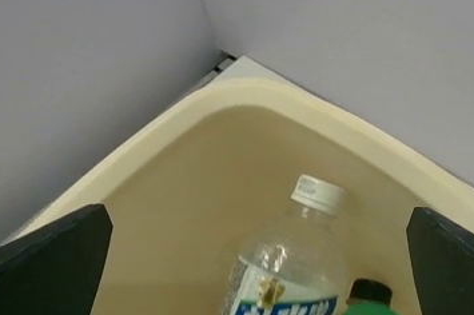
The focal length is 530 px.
**I need to center on the bin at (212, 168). Shift left or right? Use a full sentence.**
To line up with the bin, the gripper must shift left.

**How much farther forward along the gripper's axis is the bin than the fingertips? Report lengths in cm. Use a full sentence.**
Moving straight along its axis, the tool tip reaches the level of the bin after 11.8 centimeters.

